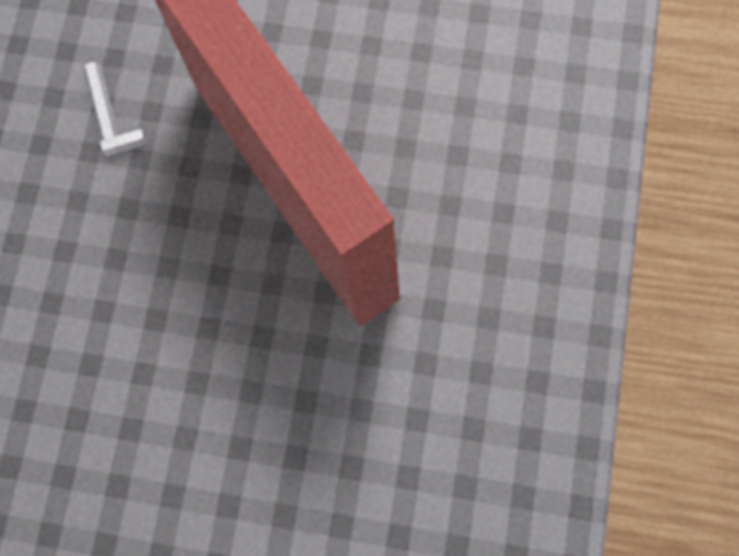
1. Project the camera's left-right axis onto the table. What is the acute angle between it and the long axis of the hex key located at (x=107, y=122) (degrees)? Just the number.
73
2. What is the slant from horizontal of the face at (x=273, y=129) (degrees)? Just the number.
0
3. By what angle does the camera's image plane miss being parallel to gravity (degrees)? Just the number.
76
